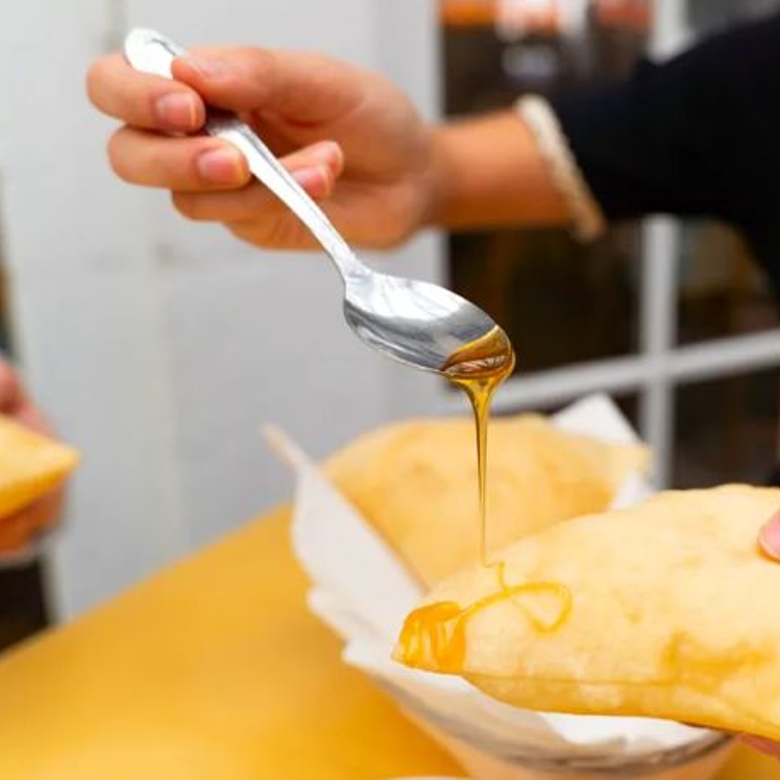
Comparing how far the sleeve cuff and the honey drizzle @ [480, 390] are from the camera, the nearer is the honey drizzle.
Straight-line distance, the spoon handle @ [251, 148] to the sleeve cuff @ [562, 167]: 32 centimetres.
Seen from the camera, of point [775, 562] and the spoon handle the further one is the spoon handle.
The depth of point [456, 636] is 43 centimetres.
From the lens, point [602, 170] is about 83 centimetres away.
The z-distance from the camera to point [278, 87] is 56 centimetres.
